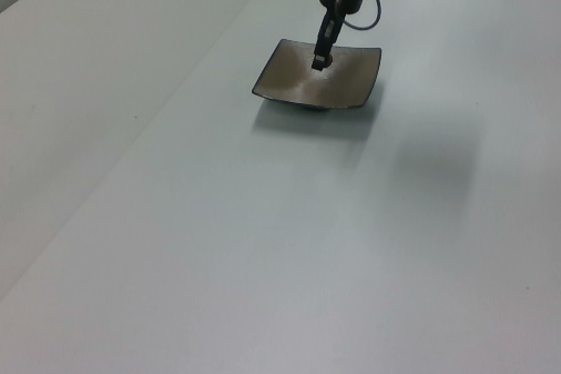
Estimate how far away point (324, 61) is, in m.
1.223
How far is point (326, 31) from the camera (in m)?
1.145
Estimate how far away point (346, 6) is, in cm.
113.7
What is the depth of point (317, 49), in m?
1.180
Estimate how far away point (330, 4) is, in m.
1.142
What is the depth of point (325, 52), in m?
1.184
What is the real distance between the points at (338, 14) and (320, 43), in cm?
5.7
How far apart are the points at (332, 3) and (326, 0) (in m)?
0.012
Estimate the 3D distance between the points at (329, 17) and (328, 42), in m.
0.043
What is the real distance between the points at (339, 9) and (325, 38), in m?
0.054
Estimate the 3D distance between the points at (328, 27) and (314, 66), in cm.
9.9
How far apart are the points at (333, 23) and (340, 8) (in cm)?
3.1
